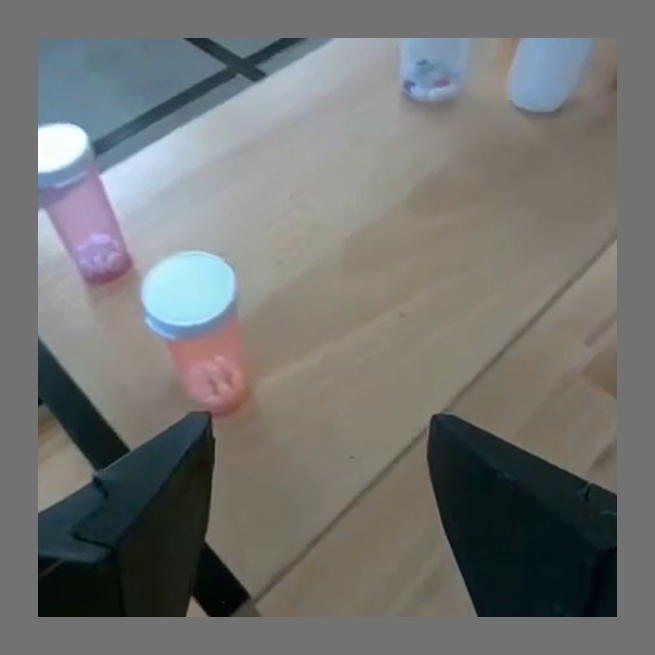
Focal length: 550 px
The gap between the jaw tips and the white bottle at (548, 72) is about 0.245 m.
